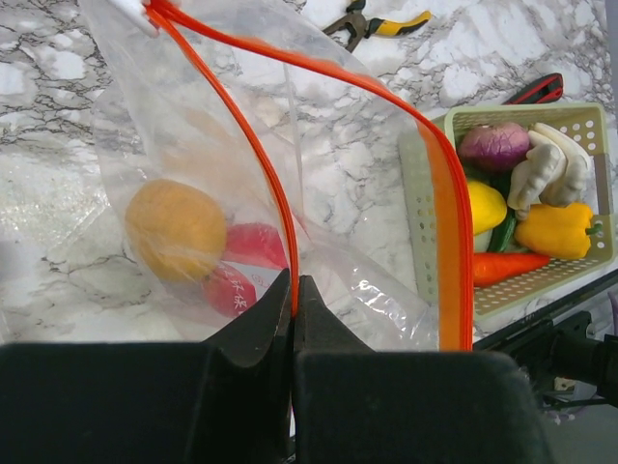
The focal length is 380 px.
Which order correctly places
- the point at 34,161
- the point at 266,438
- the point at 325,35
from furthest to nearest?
the point at 325,35 > the point at 34,161 > the point at 266,438

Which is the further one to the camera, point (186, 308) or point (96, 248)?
point (186, 308)

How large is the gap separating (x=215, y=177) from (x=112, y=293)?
0.125 m

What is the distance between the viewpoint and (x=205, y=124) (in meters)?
0.326

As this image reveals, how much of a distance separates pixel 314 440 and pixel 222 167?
322 mm

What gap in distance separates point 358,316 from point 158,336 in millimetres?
201

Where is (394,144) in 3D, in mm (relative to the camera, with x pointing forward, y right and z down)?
(427, 94, -104)

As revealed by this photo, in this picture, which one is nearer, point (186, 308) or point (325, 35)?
point (186, 308)

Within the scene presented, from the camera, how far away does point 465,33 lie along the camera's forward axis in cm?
48.0

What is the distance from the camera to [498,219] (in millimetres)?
431

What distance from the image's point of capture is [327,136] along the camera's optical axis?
38.7cm

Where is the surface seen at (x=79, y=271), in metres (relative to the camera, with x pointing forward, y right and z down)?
(0.286, -0.177, 0.026)

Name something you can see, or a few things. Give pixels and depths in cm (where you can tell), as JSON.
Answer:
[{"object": "zipper", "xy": [266, 163]}, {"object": "bag", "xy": [193, 116], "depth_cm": 32.2}]

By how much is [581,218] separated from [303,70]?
0.367 meters

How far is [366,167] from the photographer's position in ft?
1.343

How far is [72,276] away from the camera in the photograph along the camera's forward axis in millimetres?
284

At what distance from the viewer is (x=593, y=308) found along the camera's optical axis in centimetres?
62.9

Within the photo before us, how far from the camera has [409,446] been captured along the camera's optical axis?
0.095ft
